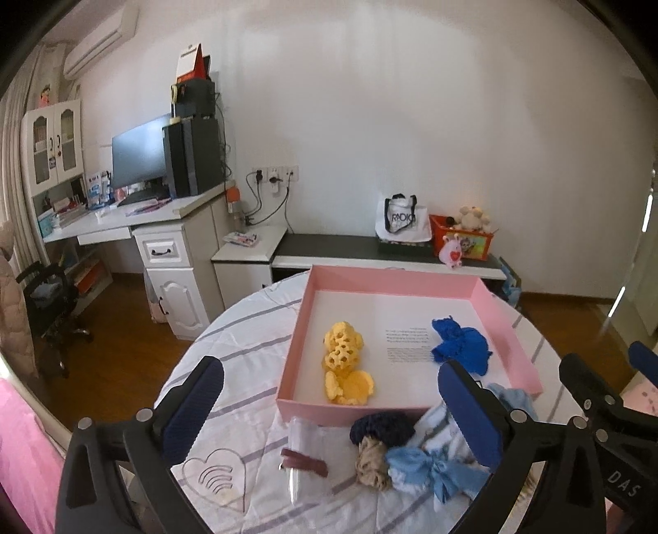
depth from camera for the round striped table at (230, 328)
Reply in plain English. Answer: It's roughly 32.1 centimeters from the lens.
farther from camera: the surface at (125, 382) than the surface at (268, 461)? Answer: yes
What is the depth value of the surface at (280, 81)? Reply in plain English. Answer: Estimated at 106.2 centimeters.
